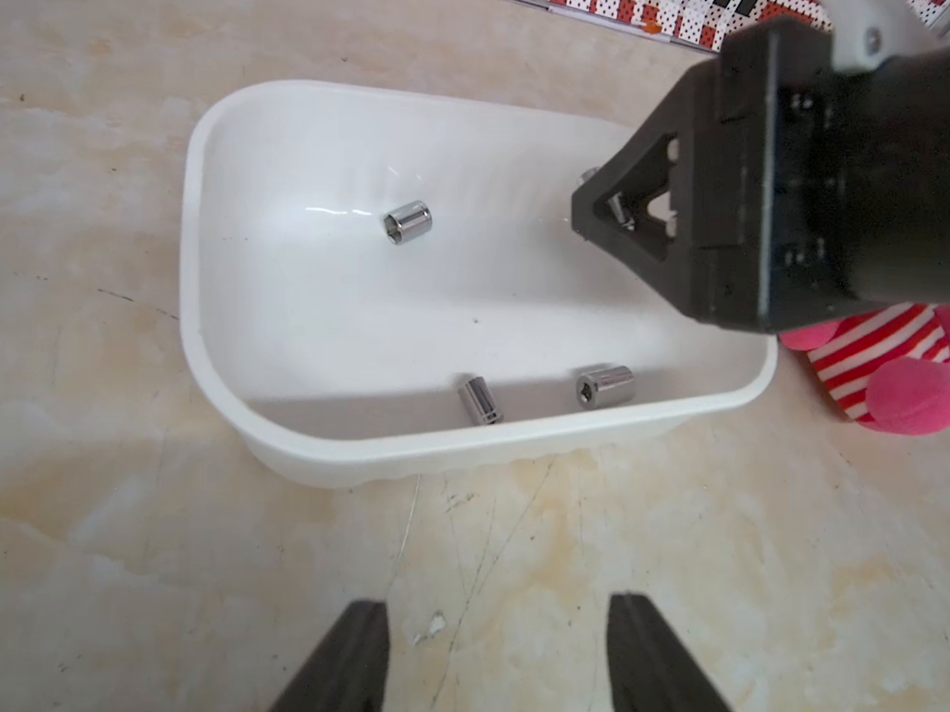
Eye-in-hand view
Figure out if the end effector must move up or down in its own image frame to point at the lone socket at pixel column 406, row 222.
1) down
2) up
Answer: 2
How much left-right adjustment before the fingers are lined up with the lone socket at pixel column 406, row 222?
1) 4.6 cm to the right
2) 4.6 cm to the left
Answer: 2
fingertips to the slim socket at pixel column 481, row 400 under 8 cm?
1) No
2) Yes
Answer: 1
how far ahead along the gripper direction is the lone socket at pixel column 406, row 222
1) 20.5 cm
2) 41.1 cm
Answer: 1
Please tell me the depth of the fatter socket at pixel column 605, row 385 as seen from the camera.
1) 17.9 cm
2) 26.7 cm
Answer: 2
